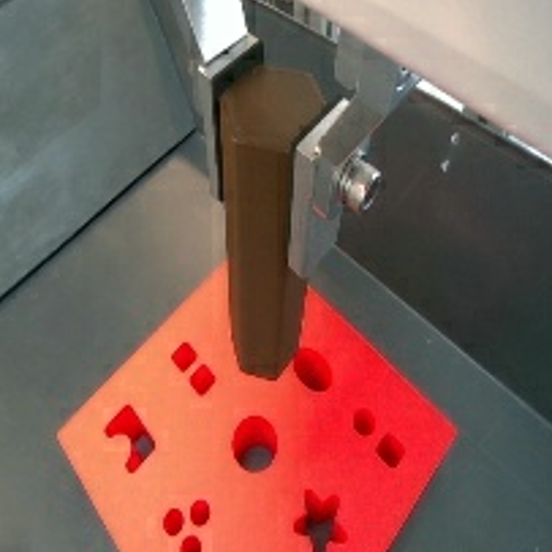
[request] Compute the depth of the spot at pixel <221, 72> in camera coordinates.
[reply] about 5.1 inches
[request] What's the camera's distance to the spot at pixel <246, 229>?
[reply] about 5.5 inches
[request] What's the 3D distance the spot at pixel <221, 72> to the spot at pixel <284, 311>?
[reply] about 2.7 inches
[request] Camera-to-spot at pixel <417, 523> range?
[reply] about 13.7 inches
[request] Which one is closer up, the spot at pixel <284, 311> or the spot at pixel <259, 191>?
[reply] the spot at pixel <259, 191>
